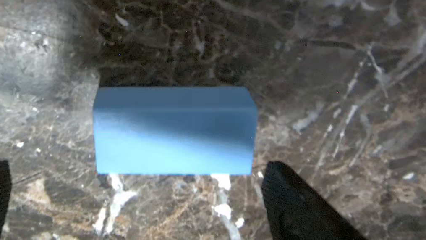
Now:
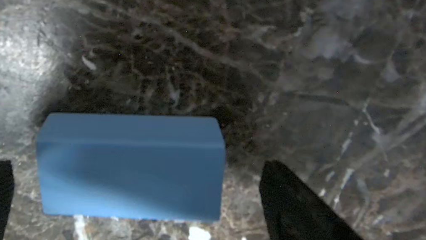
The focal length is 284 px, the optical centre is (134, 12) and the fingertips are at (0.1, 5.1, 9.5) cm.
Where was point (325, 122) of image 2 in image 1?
[334, 65]
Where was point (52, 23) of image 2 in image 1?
out of view
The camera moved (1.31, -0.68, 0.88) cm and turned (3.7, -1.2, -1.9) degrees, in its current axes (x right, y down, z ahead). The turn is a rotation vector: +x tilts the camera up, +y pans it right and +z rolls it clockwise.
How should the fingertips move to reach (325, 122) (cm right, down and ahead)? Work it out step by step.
Same point in image 1: (334, 65)
Lens distortion: small, but non-square pixels can throw off triangulation
Depth by eye ≈ 9.9 cm
Right of the camera ≈ 6.7 cm
Down from the camera ≈ 3.6 cm
From the fingertips = (right, down, depth) − fingertips = (6.7, 3.6, 9.9) − (0.1, 5.1, 9.5) = (6.6, -1.5, 0.4) cm
Would closing now pinch that exact spot? no
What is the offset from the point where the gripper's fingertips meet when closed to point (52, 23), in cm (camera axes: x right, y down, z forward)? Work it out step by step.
Same point in image 1: out of view, so can't triangulate
Depth by eye ≈ 9.5 cm
Right of the camera = (x − centre x) × depth ÷ focal length = (52 − 134) × 9.5 ÷ 284 = -2.7 cm
Down from the camera = (y − centre y) × depth ÷ focal length = (23 − 12) × 9.5 ÷ 284 = 0.4 cm
From the fingertips = (right, down, depth) − fingertips = (-2.7, 0.4, 9.5) − (0.1, 5.1, 9.5) = (-2.8, -4.7, 0.0) cm
Would closing now pinch that exact spot? no
